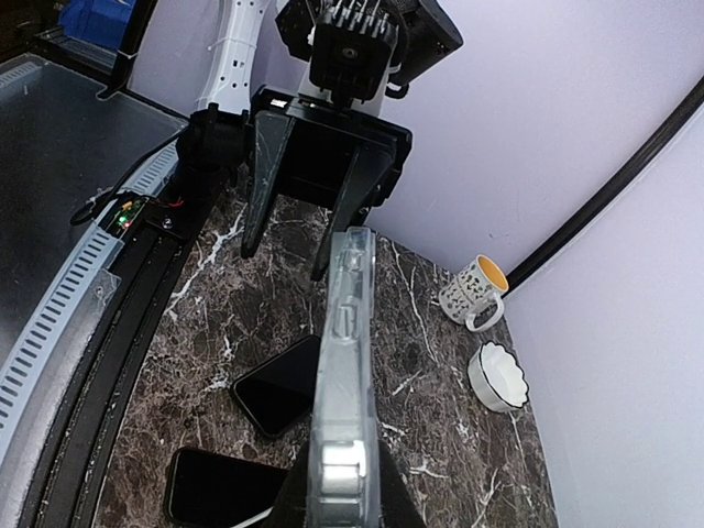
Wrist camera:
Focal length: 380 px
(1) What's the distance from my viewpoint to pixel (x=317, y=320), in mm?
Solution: Looks like 516 mm.
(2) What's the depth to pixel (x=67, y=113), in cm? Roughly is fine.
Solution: The depth is 47 cm.
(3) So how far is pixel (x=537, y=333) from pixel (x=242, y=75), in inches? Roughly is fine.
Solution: Looks like 32 in.
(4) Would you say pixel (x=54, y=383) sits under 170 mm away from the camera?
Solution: No
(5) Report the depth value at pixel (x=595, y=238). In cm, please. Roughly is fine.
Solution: Around 74 cm.
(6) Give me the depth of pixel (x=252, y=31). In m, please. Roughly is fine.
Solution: Somewhere near 0.42 m.
